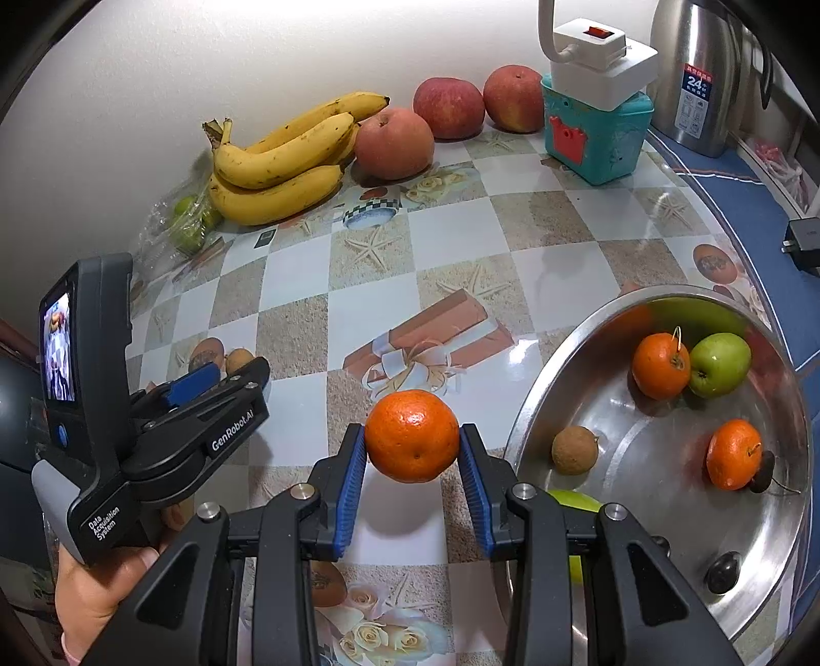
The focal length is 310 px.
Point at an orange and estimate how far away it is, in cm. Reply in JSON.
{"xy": [411, 435], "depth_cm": 10.6}
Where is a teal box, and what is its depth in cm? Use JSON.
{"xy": [594, 138], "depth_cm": 16.5}
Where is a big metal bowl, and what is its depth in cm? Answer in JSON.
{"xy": [656, 451], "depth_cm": 13.0}
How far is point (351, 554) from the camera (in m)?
0.153
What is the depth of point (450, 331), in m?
0.190
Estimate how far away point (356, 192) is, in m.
0.270
